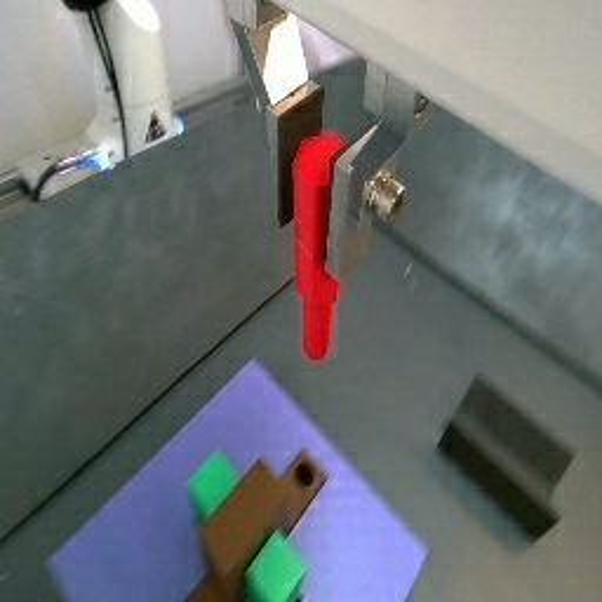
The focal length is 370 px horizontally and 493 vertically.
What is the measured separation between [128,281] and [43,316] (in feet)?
0.292

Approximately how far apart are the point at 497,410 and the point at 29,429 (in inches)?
20.69

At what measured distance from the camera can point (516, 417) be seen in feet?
1.444

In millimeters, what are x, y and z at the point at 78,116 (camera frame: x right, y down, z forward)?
(-473, -309, 802)

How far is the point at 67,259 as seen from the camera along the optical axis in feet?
1.297

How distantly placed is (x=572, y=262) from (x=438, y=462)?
0.319m

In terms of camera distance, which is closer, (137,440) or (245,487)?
(245,487)

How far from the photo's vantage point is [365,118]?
0.686 meters

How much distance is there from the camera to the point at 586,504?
16.58 inches

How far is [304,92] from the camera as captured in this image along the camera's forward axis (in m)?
0.129

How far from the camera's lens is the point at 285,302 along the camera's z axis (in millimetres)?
559

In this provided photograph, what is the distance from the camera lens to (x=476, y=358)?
52.7 centimetres

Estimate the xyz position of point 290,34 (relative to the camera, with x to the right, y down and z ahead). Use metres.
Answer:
(-0.001, -0.067, 0.121)

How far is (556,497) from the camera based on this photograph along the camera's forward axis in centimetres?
42.3

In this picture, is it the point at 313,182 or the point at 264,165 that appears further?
the point at 264,165

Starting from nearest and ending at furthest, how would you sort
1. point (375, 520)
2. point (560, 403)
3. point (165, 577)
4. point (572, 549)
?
point (165, 577), point (375, 520), point (572, 549), point (560, 403)

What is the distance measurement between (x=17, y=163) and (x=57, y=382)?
1.870ft

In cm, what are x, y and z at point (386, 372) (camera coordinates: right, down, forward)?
(12.6, 7.1, 50.2)

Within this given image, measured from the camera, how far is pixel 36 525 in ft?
1.202

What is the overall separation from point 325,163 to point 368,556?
0.945 ft

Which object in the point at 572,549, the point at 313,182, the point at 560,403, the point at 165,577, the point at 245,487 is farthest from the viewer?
the point at 560,403

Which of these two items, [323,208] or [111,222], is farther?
[111,222]

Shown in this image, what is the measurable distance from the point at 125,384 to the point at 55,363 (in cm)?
7.3
